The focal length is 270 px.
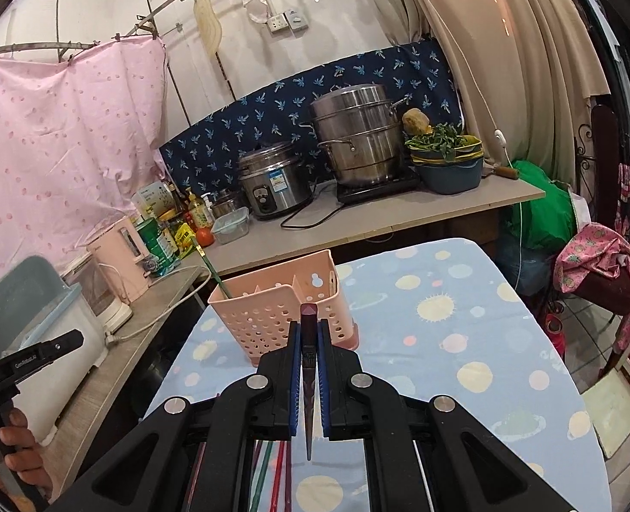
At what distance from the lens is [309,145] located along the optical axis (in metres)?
1.12

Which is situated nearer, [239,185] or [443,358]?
[443,358]

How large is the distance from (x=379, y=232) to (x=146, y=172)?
1.13 meters

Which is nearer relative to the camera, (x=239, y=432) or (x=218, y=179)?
(x=239, y=432)

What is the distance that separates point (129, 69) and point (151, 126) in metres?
0.35

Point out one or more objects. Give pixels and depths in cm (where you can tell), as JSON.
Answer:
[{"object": "blue dotted table", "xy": [458, 319], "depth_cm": 35.1}, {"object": "dark maroon chopstick", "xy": [309, 354], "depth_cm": 10.9}, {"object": "green chopstick", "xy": [213, 271]}, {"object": "pink perforated utensil holder", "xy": [280, 308], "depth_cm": 34.4}]

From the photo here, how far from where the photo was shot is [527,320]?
11.38 inches

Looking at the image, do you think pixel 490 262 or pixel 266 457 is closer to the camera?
pixel 266 457

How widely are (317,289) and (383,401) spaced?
33.5 cm

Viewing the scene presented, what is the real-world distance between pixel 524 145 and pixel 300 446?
1368 mm

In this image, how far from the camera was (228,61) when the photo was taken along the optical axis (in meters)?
1.01

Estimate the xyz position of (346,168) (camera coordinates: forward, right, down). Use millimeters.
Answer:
(813, 99, -279)

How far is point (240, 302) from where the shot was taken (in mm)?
343

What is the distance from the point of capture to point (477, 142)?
645 mm

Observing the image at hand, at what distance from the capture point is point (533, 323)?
27.9cm

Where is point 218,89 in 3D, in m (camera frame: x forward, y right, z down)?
(1.081, -0.474, -0.838)

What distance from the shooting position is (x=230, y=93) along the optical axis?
109.2cm

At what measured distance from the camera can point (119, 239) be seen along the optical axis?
2.190ft
